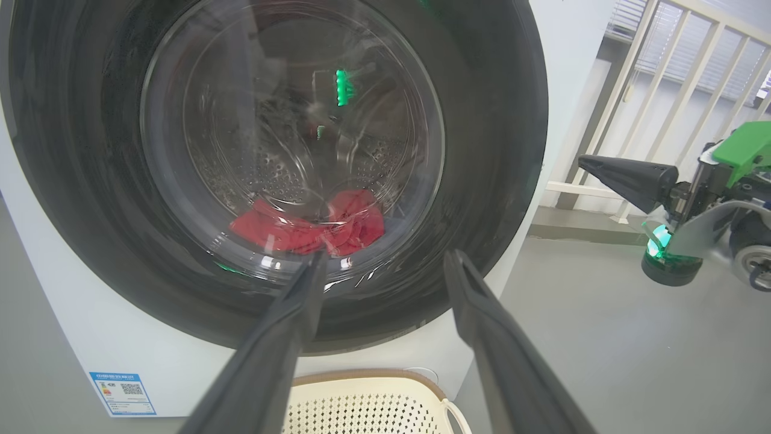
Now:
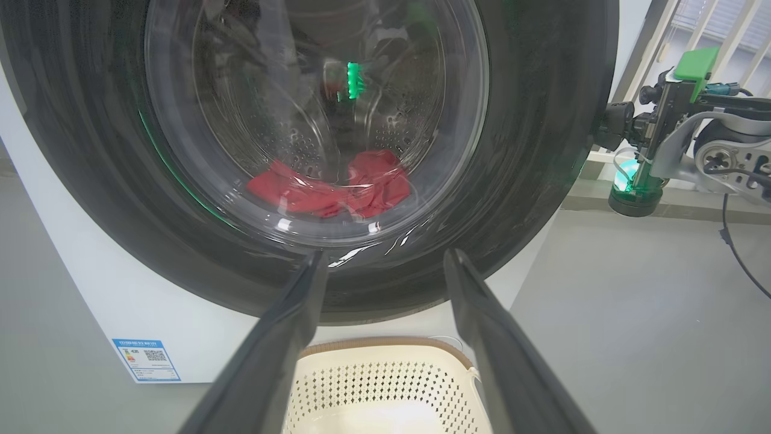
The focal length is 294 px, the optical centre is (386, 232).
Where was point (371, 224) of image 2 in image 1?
[343, 260]
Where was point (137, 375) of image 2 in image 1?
[112, 409]
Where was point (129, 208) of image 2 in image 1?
[116, 247]
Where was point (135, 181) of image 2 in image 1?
[123, 222]
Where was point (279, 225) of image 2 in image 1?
[262, 263]
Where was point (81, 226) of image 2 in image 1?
[67, 262]
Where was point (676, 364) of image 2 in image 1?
[650, 391]
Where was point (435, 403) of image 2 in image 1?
out of view
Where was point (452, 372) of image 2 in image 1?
[427, 404]
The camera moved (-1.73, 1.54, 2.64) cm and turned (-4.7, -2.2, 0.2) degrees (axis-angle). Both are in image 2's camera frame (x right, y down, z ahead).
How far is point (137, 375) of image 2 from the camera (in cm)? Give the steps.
Same point in image 1: (112, 409)
Lens distortion: too large to triangulate
Estimated depth ≈ 45.5 cm
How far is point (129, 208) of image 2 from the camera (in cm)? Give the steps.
Same point in image 1: (116, 247)
Lens distortion: too large to triangulate
Estimated depth ≈ 27.4 cm
